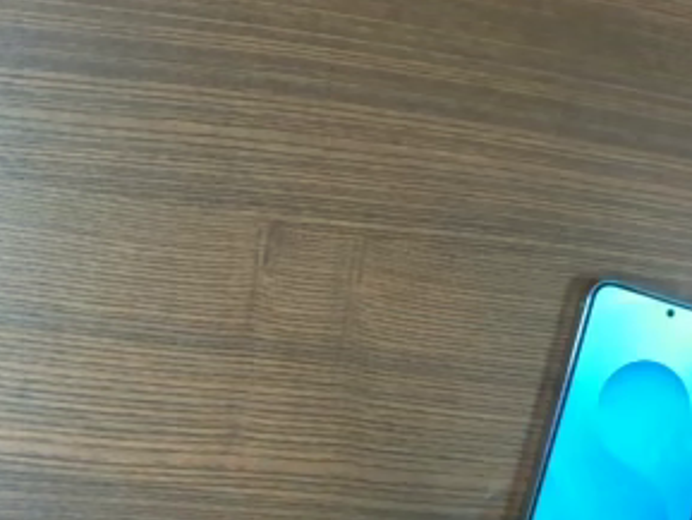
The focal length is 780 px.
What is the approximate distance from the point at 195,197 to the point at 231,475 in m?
0.104

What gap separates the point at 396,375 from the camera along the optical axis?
0.301 m

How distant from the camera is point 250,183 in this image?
292 mm

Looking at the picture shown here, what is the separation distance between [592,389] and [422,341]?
0.071 meters

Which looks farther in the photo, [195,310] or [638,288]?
[638,288]

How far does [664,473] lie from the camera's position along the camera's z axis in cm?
31.2

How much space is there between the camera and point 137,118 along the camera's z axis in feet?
0.933

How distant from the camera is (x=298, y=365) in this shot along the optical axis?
0.294m

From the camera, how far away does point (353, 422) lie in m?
0.297

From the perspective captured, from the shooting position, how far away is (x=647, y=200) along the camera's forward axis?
1.058 feet

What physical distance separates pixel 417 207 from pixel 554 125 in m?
0.066

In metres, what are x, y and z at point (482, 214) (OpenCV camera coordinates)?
(0.054, -0.018, 0.309)

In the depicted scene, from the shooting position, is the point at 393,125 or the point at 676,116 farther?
the point at 676,116

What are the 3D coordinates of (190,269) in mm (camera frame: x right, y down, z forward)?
(-58, 4, 287)

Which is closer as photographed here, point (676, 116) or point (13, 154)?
point (13, 154)

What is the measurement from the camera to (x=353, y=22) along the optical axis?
300 millimetres

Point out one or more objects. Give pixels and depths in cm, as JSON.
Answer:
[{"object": "phone", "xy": [626, 473], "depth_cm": 30.9}]

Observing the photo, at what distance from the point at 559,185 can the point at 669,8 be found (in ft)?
0.294
